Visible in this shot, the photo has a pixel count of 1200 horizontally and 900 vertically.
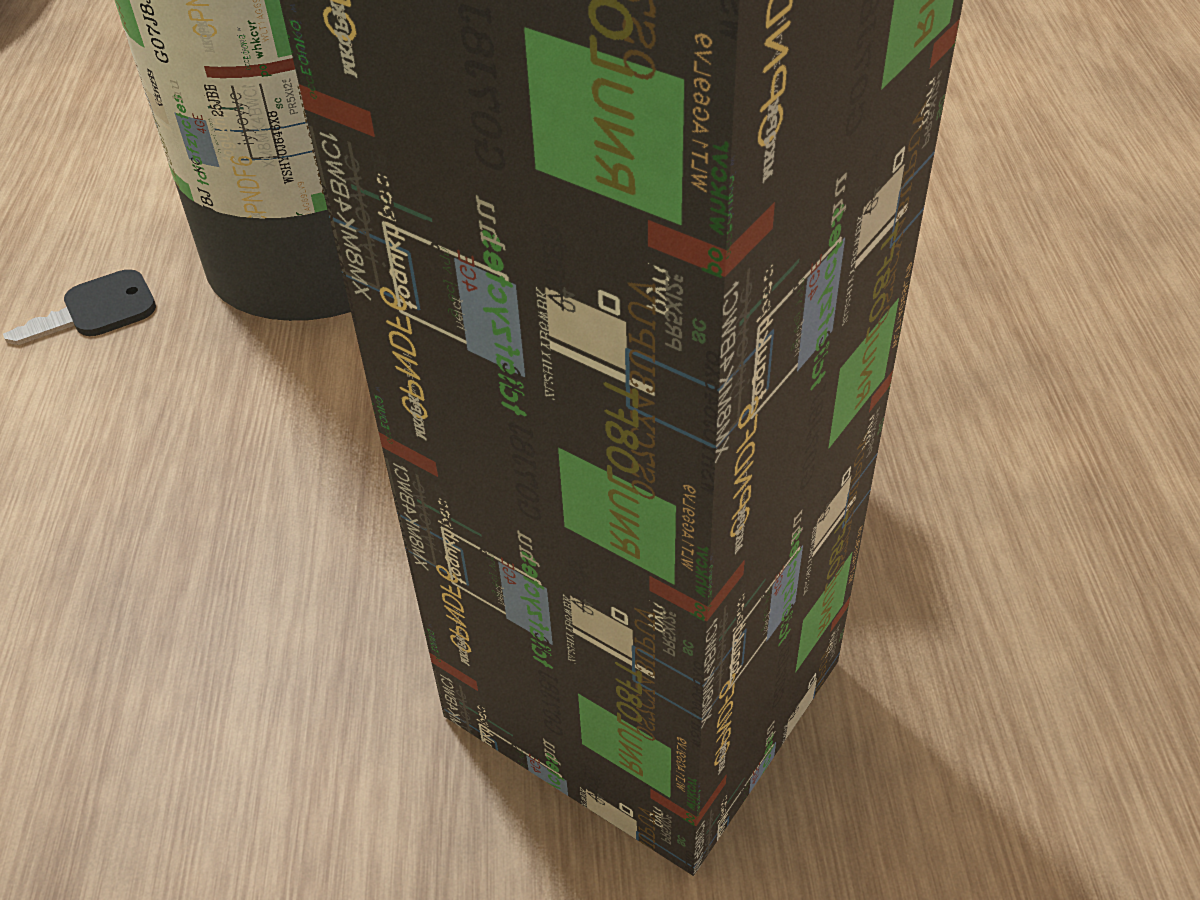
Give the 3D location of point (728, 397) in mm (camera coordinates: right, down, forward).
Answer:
(17, -7, 167)

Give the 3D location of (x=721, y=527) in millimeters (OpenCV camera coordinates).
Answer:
(18, 12, 187)

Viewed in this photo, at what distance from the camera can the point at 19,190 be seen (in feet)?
1.494

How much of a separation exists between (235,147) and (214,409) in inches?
3.03

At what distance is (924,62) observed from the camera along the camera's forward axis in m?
0.177

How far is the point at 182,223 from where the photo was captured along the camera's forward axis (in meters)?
0.438

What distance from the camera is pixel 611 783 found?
0.861ft

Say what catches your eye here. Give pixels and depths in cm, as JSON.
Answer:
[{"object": "key", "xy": [93, 308], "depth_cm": 40.3}]

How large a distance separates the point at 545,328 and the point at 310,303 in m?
0.236

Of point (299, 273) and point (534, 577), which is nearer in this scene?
point (534, 577)

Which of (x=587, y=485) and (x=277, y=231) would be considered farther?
(x=277, y=231)

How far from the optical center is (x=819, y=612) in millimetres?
265

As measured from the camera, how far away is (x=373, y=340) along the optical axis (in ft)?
0.680

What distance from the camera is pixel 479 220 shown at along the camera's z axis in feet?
0.559

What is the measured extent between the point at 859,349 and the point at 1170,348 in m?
0.213

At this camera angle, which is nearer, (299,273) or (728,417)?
(728,417)

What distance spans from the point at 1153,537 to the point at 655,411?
0.685 feet

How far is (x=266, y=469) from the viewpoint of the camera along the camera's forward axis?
0.355 m
